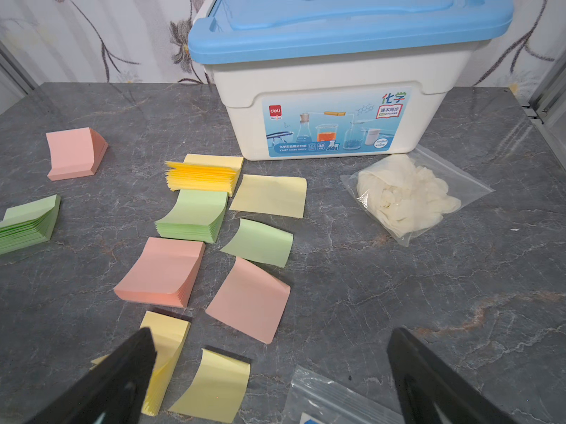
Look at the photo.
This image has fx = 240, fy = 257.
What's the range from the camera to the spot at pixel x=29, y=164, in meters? 0.447
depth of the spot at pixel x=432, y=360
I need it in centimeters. 8.2
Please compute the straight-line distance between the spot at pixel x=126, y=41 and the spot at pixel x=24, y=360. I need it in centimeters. 58.9
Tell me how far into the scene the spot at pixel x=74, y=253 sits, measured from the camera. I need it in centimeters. 32.9
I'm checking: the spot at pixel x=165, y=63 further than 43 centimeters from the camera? yes
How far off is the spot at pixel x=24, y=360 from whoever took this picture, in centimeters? 25.6
